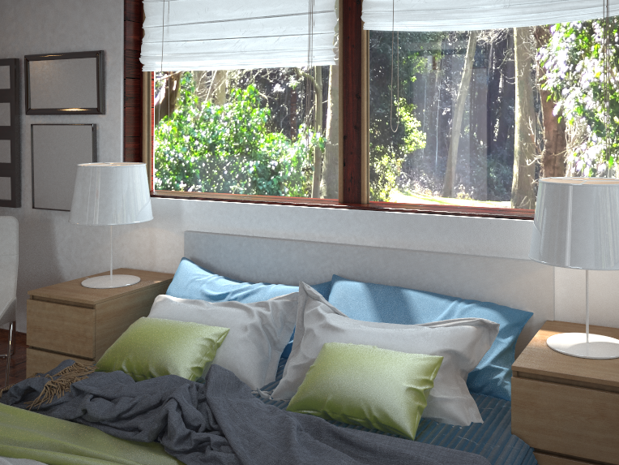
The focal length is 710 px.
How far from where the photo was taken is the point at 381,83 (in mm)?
3292

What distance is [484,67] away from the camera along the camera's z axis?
304 centimetres

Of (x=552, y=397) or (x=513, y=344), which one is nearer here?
(x=552, y=397)

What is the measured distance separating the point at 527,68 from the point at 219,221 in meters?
1.71

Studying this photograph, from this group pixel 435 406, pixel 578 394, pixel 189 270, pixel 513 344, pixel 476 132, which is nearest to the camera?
pixel 578 394

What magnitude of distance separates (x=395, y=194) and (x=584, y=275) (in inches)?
36.4

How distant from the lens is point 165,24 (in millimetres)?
3844

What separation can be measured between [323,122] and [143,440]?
1784 millimetres

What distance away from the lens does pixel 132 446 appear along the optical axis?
2199 millimetres

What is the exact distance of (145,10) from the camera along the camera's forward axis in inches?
154

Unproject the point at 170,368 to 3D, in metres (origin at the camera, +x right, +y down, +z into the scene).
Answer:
(-0.52, 0.50, 2.80)

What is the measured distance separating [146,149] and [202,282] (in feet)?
3.34

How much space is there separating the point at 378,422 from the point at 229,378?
497mm

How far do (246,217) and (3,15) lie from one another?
214cm

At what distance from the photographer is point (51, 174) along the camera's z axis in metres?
4.21

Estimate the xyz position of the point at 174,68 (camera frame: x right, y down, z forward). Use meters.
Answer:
(-0.75, -0.90, 3.85)

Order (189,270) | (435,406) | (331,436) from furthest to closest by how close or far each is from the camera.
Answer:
(189,270), (435,406), (331,436)

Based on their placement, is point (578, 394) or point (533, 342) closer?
point (578, 394)

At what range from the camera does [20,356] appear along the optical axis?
4.23 m

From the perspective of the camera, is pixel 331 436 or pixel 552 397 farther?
pixel 552 397

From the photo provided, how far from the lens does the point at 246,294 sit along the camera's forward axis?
3.29 metres

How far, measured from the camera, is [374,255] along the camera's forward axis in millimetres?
3237

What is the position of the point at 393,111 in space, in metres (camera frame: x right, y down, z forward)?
(0.39, -0.56, 3.28)
